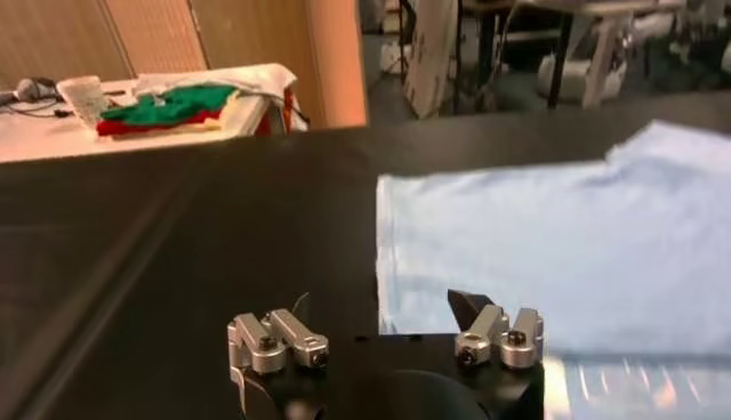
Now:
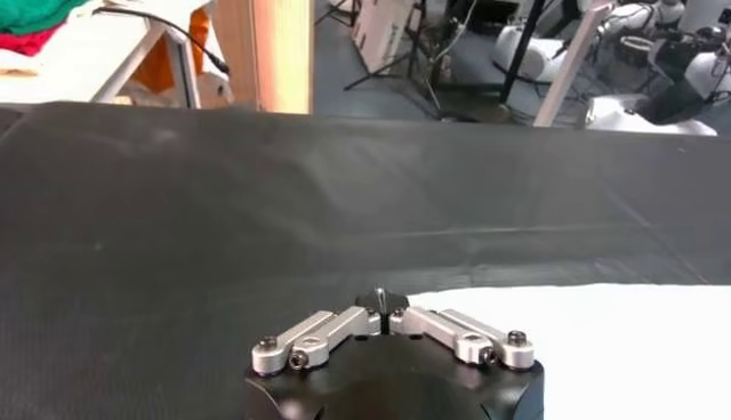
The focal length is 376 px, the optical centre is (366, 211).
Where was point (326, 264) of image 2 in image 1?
[368, 179]
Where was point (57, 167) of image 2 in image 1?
[243, 160]
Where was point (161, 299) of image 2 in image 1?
[298, 195]
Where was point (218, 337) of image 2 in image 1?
[323, 203]
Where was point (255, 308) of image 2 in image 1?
[337, 194]
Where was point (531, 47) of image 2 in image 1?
[569, 69]
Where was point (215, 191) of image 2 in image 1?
[314, 160]
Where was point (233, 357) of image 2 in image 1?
[330, 207]
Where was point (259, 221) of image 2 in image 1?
[336, 169]
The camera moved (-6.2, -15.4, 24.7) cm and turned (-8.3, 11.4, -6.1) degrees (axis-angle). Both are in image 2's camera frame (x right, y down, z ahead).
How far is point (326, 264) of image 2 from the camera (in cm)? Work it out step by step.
In image 1: (368, 179)
Lens distortion: small
With the camera's turn undone = (368, 179) rotated by (8.3, -11.4, 6.1) degrees = (298, 118)
Parallax in y = 118 - 264 = -146 px
Pixels from centre = 118 - 211 = -93 px
Depth = (focal length × move down - pixels from centre × move ahead) / parallax = (376 × (-15.4) - (-93) × 24.7) / (-146) = (-5790.4 - (-2297.1)) / (-146) = -3493.3 / (-146) = 23.9 cm
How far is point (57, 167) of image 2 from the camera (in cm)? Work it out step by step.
In image 1: (243, 160)
Lens distortion: small
With the camera's turn undone = (243, 160) rotated by (8.3, -11.4, 6.1) degrees = (157, 76)
Parallax in x = 157 - 57 = 100 px
Pixels from centre = 157 - 366 = -209 px
Depth = (focal length × move right - pixels from centre × move ahead) / parallax = (376 × (-6.2) - (-209) × 24.7) / 100 = (-2331.2 - (-5162.3)) / 100 = 2831.1 / 100 = 28.3 cm
